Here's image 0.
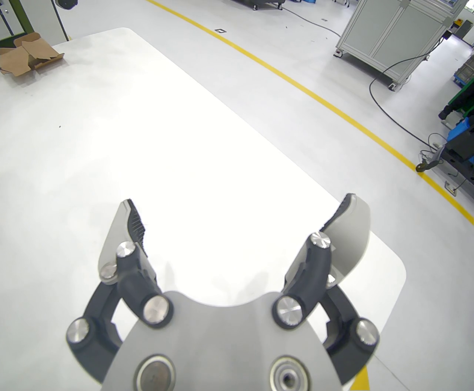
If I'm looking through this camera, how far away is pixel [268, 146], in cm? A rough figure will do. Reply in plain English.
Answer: Around 37 cm.
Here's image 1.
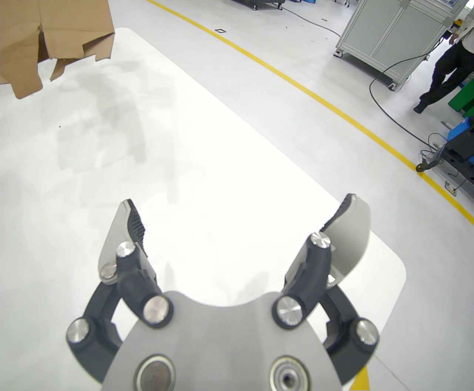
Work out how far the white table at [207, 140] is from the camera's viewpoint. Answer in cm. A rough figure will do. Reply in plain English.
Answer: About 36 cm.
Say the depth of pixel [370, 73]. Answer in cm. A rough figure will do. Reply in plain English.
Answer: It's about 219 cm away.
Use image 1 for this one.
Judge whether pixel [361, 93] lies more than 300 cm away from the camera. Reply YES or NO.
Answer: NO
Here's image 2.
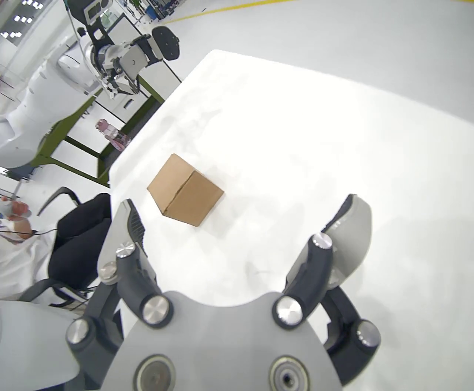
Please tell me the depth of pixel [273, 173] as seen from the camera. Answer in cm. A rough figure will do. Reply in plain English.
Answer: About 28 cm from the camera.
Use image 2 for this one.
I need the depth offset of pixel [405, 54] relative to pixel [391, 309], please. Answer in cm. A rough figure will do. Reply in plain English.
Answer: 72 cm farther.
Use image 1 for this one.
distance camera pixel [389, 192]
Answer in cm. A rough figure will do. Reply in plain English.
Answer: Somewhere near 120 cm.
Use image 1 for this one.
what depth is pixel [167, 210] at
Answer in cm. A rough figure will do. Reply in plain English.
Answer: I'd say 28 cm.
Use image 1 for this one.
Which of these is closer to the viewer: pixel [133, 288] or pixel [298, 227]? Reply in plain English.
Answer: Pixel [133, 288] is closer.
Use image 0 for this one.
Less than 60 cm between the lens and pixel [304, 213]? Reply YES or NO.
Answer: YES
